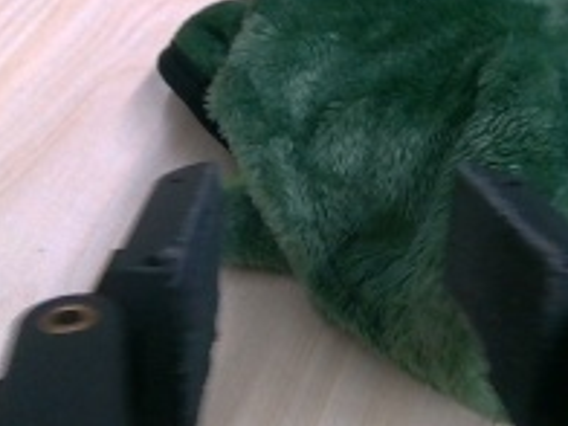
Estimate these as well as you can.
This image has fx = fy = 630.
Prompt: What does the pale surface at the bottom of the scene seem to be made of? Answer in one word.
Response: Wood

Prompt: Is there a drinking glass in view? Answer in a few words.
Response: No, there isn't.

Prompt: I need to know: is the spot at (250, 227) nearer the camera than the spot at (47, 18) is? Write 1 for yes and 0 for no.
Response: 1

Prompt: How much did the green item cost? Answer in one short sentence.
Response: I can't tell its price from the photo.

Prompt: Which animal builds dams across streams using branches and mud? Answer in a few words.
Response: The beaver

Prompt: Please report the distance between the lens and the spot at (114, 59).
Response: approximately 218mm

Prompt: closer one? the fuzzy fabric at (505, 117) / the spot at (184, 297)
Response: the spot at (184, 297)

